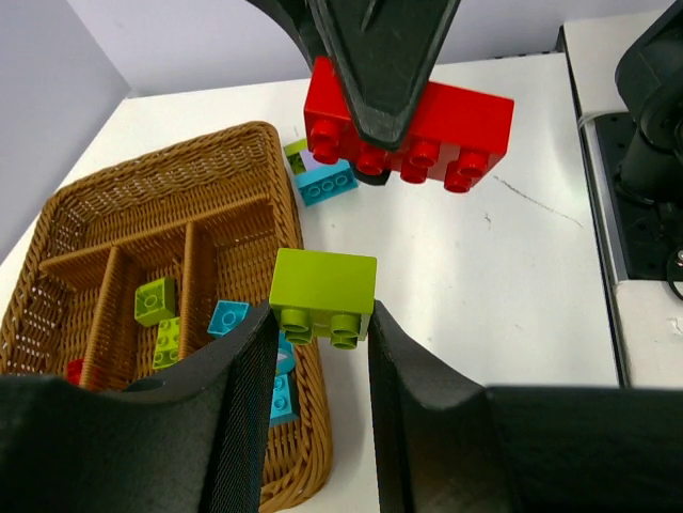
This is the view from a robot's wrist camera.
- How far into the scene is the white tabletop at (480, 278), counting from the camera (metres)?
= 0.373
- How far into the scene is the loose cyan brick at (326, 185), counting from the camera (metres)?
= 0.460
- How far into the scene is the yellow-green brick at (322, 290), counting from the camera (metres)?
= 0.128
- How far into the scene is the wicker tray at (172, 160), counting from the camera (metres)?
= 0.495
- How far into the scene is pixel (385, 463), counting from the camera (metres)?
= 0.089
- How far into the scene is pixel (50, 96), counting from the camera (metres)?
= 0.605
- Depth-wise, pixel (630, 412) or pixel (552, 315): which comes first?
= pixel (630, 412)
